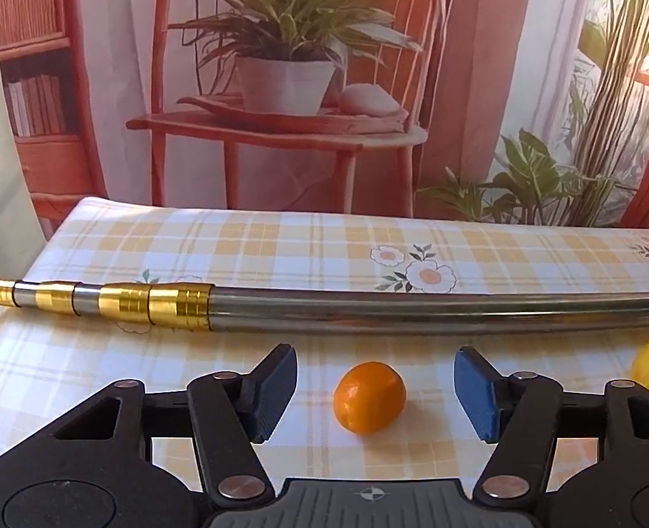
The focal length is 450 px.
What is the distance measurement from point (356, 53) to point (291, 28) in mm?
96

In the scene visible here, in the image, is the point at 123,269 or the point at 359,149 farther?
the point at 359,149

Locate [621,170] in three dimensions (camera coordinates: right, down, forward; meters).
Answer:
(0.490, -0.155, 0.618)

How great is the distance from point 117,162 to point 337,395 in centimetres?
61.6

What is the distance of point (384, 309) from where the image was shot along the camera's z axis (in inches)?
10.76

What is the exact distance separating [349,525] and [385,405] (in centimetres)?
17.1

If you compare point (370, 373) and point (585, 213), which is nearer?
point (370, 373)

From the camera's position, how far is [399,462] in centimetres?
21.6

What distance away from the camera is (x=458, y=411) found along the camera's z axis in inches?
9.42

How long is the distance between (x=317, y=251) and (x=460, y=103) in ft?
1.29

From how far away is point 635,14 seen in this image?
459 millimetres

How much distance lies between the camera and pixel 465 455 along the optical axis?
21.7cm

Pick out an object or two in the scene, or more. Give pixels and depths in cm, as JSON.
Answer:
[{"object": "lone mandarin", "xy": [370, 397], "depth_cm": 21.6}]

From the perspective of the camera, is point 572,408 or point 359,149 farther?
point 359,149

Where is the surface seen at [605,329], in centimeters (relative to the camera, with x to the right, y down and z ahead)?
(20.3, 5.0, 27.9)

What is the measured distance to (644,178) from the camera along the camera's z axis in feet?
2.02

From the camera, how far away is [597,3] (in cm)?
46.8

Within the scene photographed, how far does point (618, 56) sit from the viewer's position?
50.8 cm
